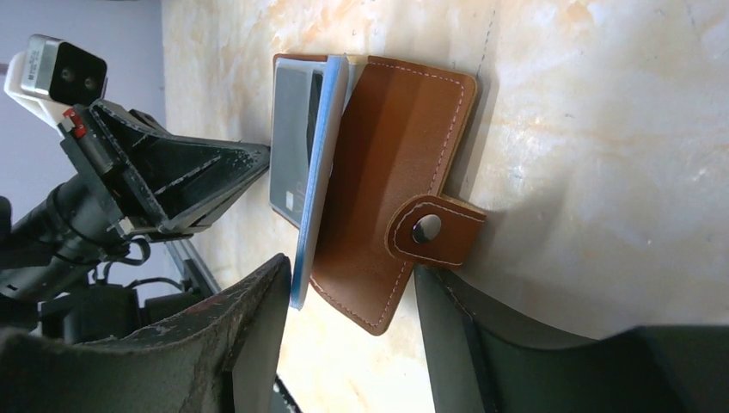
[request] Does the card holder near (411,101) lie on the left-hand or right-hand side of the gripper?
[reply] Right!
[request] gripper pushed 6.7cm where it points... still short of the card holder? Reply YES or NO.
[reply] NO.
